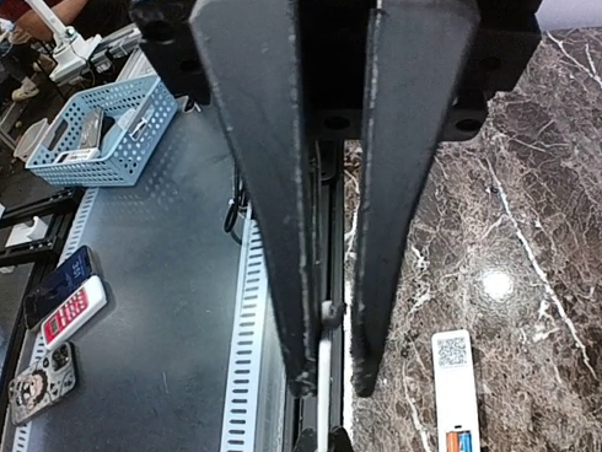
depth at the surface at (568, 44) = 52.9 cm
farther one between the surface at (396, 419) and the surface at (265, 370) = the surface at (265, 370)
est. distance the surface at (568, 44) to the surface at (265, 370) = 64.1 cm
more distant: the surface at (195, 161) or the surface at (594, 237) = the surface at (195, 161)
more distant: the surface at (19, 58) or the surface at (302, 359) = the surface at (19, 58)
